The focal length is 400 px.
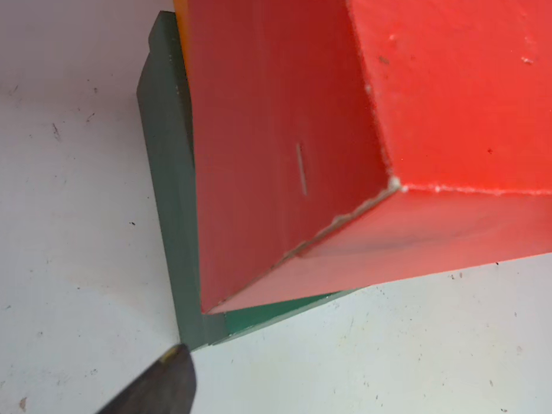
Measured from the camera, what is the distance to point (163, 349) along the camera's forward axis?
38.9cm

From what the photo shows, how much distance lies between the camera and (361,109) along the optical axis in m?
0.08

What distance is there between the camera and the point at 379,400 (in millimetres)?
450

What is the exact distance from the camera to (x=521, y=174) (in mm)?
88

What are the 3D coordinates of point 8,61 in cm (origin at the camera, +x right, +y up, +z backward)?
(-22.6, 12.5, -41.3)

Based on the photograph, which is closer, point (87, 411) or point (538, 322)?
point (87, 411)

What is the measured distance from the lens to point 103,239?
39.7cm

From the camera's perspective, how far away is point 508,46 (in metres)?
0.11

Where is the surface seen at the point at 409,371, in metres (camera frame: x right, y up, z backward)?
(0.160, -0.181, -0.475)

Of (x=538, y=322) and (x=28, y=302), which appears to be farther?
(x=538, y=322)

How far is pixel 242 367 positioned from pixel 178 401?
31.8cm

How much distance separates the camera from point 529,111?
101 millimetres

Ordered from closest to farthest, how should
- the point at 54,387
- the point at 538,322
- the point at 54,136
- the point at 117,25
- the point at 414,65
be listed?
1. the point at 414,65
2. the point at 54,387
3. the point at 54,136
4. the point at 117,25
5. the point at 538,322

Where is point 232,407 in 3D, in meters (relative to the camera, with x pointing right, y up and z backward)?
(-0.030, -0.159, -0.394)

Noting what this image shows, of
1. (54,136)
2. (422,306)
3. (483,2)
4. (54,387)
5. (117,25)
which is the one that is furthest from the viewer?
(422,306)

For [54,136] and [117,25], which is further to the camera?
[117,25]

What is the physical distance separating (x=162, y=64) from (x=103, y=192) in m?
0.12

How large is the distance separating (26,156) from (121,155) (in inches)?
2.63

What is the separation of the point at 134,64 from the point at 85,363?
0.27 m

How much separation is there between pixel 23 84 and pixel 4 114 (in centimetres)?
3.2

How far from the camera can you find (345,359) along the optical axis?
1.474 feet

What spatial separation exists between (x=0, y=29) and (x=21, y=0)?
3.8 centimetres

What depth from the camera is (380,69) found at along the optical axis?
0.251 ft
